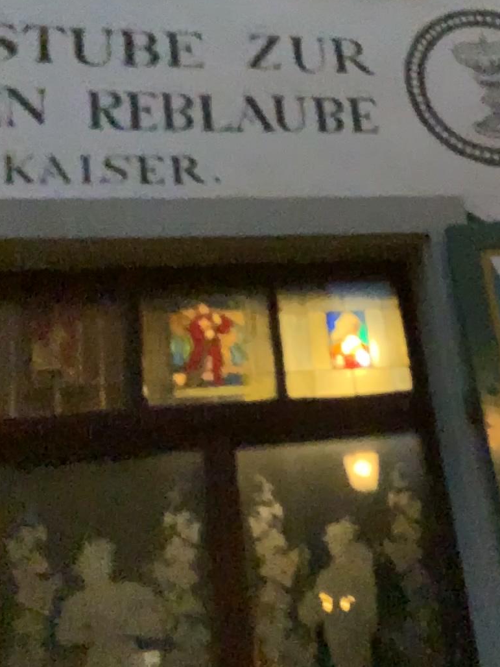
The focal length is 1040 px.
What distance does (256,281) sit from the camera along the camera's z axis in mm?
3683

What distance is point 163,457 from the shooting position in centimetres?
343

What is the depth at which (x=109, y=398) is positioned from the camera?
349 cm

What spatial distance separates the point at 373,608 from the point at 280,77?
185 centimetres

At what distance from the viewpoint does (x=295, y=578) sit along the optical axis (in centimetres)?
339

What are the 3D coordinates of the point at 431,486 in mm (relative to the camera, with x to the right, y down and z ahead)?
(614, 515, 3554)

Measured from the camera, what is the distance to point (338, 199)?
3579mm

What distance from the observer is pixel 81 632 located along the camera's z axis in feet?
10.7

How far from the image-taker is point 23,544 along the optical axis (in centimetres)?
328

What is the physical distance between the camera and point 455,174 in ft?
12.2

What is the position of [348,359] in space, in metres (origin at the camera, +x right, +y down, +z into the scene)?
(0.35, 0.09, 3.66)

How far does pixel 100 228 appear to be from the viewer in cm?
340

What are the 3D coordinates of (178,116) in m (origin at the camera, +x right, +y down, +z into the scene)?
(-0.25, -0.75, 3.60)
